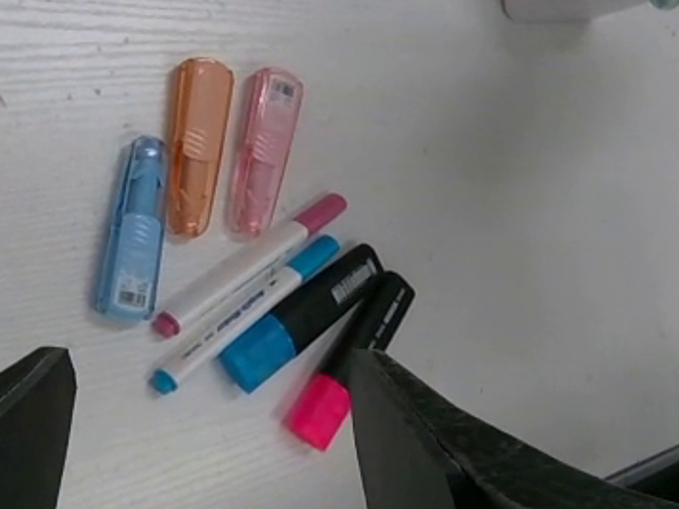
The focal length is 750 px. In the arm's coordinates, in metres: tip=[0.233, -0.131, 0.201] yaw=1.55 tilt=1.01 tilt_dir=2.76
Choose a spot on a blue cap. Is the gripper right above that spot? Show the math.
Blue cap: pixel (264, 347)
Spot straight below the gripper: (8, 332)
Gap right in the image: about 0.120 m
Gap up in the image: about -0.011 m
Image right, in the arm's axes = (cos(yaw), sin(yaw)) = (cos(1.55), sin(1.55)) = (0.021, 1.000)
Image up, in the arm's axes = (-sin(yaw), cos(yaw)) = (-1.000, 0.021)
Move = gap right * image right + gap up * image up = 0.120 * (0.021, 1.000) + (-0.011) * (-1.000, 0.021) = (0.014, 0.120) m
Target = tip + move = (0.233, -0.131) + (0.014, 0.120) = (0.247, -0.011) m
Length of the move = sqrt(0.014^2 + 0.120^2) = 0.121 m
Lined up (within 0.02 m)? 0.121 >= 0.02, so no
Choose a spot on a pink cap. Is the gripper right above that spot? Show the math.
Pink cap: pixel (319, 414)
Spot straight below the gripper: (8, 332)
Gap right in the image: about 0.155 m
Gap up in the image: about -0.047 m
Image right, in the arm's axes = (cos(yaw), sin(yaw)) = (cos(1.55), sin(1.55)) = (0.021, 1.000)
Image up, in the arm's axes = (-sin(yaw), cos(yaw)) = (-1.000, 0.021)
Move = gap right * image right + gap up * image up = 0.155 * (0.021, 1.000) + (-0.047) * (-1.000, 0.021) = (0.050, 0.154) m
Target = tip + move = (0.233, -0.131) + (0.050, 0.154) = (0.283, 0.023) m
Length of the move = sqrt(0.050^2 + 0.154^2) = 0.162 m
Lined up (within 0.02 m)? 0.162 >= 0.02, so no
